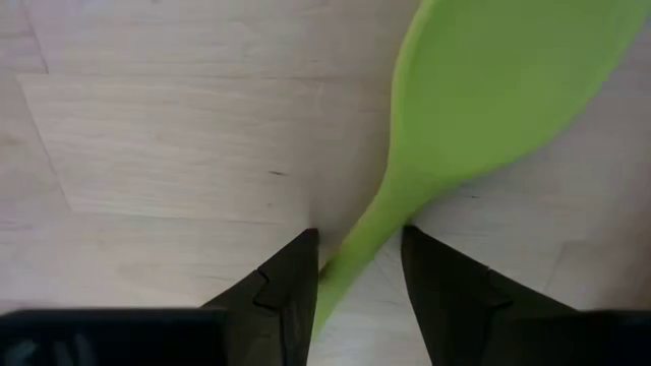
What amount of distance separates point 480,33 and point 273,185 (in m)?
0.061

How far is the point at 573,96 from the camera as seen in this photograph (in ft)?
0.245

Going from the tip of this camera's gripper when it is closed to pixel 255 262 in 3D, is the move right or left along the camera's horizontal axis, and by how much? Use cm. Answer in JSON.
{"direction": "left", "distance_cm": 3.3}

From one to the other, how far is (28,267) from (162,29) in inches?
3.81

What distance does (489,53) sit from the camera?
0.237 feet

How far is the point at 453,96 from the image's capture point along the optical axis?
7.6 centimetres

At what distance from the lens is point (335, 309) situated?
4.34 inches

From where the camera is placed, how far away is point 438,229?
0.310 ft

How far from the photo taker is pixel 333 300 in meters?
0.105

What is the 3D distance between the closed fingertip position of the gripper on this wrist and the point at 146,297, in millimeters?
76

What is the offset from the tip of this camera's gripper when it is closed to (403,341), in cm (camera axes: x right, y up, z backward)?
(1.6, -3.5, -0.4)

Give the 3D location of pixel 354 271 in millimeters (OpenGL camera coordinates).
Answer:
(8, -26, -99)

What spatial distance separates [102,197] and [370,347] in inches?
3.91

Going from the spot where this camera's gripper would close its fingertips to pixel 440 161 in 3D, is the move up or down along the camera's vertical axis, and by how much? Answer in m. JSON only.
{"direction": "up", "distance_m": 0.025}

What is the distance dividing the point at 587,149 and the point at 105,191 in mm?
129

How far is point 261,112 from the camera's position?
81mm

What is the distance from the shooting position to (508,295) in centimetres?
6.2

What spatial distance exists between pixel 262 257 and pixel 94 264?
0.058 m

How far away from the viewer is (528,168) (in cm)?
8.3

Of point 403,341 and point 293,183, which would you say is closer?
point 293,183

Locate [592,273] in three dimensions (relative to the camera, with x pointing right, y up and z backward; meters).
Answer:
(0.077, -0.026, -0.095)

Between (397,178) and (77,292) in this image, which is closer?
(397,178)

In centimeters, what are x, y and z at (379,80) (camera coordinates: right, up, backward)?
(1.2, 2.4, -7.6)

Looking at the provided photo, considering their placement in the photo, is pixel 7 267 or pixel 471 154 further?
pixel 7 267

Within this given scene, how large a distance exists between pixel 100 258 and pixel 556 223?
0.138 metres
